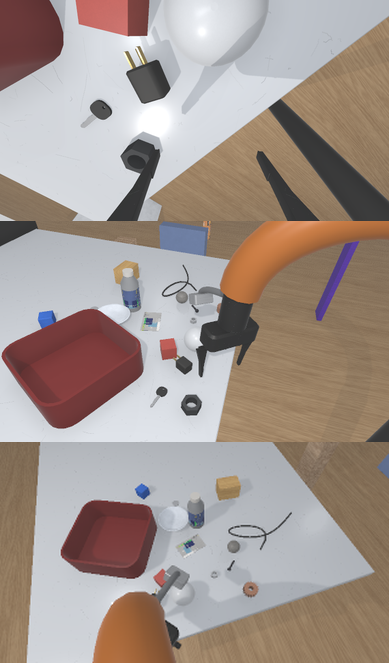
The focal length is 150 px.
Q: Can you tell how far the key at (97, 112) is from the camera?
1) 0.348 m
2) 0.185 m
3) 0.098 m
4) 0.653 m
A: 2
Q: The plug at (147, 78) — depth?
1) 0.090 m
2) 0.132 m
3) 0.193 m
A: 2
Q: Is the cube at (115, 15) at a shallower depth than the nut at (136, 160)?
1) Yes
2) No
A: 1
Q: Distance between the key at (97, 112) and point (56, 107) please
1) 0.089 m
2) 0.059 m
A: 2
